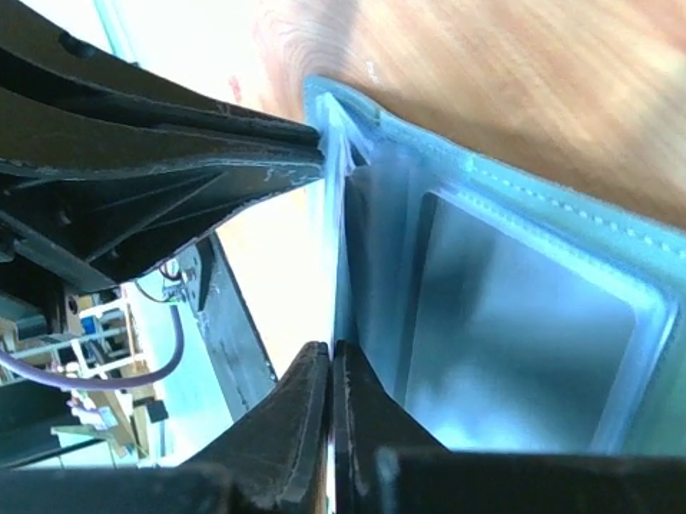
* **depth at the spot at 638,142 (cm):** 10.3
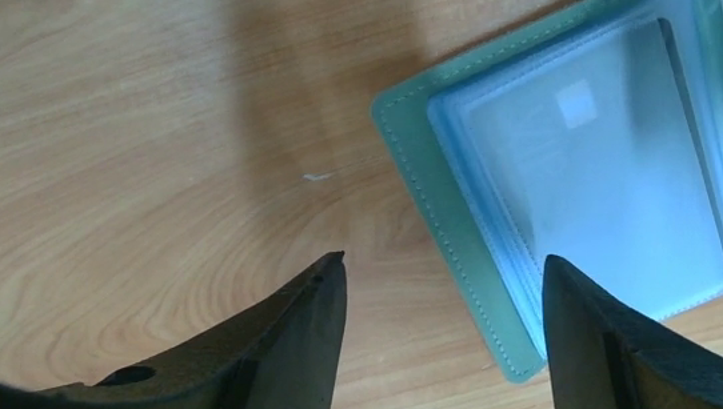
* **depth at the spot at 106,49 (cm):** 13.9
